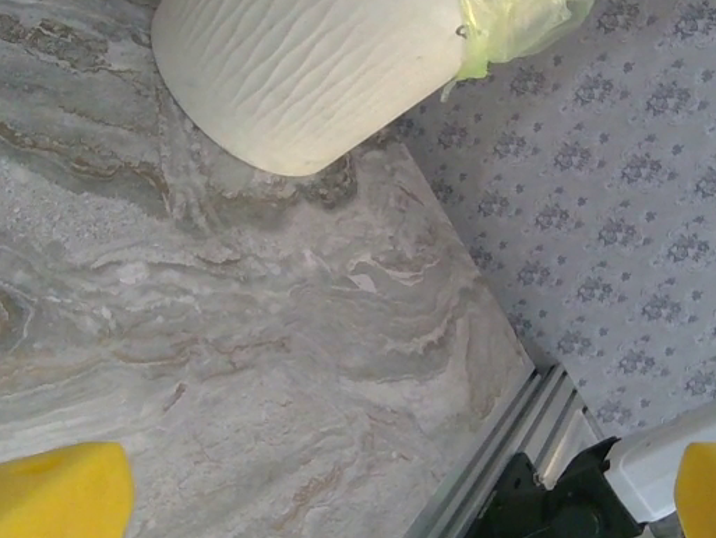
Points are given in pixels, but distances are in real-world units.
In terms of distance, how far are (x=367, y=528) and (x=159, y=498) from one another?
6.78 inches

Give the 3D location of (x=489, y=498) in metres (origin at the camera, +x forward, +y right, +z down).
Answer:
(0.550, 0.134, 0.234)

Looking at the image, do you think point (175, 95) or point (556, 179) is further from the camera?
point (556, 179)

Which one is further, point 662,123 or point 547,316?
point 547,316

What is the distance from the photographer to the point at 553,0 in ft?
1.191

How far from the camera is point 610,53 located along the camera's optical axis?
64.6 centimetres

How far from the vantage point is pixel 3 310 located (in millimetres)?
330

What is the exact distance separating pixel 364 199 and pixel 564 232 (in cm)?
30.0

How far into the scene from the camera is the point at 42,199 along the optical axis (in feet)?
1.227

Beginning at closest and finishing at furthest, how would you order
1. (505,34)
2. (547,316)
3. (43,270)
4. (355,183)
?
(43,270)
(505,34)
(355,183)
(547,316)

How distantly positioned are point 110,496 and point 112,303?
31.0 centimetres

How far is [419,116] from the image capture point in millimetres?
810

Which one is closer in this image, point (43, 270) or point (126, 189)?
point (43, 270)

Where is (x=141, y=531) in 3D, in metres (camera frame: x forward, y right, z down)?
(0.327, -0.126, 0.154)

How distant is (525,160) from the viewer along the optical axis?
741 millimetres

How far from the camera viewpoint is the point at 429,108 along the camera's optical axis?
0.799 metres

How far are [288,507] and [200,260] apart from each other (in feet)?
0.646

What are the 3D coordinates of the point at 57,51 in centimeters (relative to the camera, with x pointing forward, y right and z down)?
(43.1, -22.9, -16.7)

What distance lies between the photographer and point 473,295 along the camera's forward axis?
0.703 metres

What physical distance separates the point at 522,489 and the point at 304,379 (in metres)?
0.277

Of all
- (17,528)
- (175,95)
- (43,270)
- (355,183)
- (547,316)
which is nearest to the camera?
(17,528)

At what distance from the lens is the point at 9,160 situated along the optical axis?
37.0 cm

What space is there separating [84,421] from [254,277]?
0.576 feet
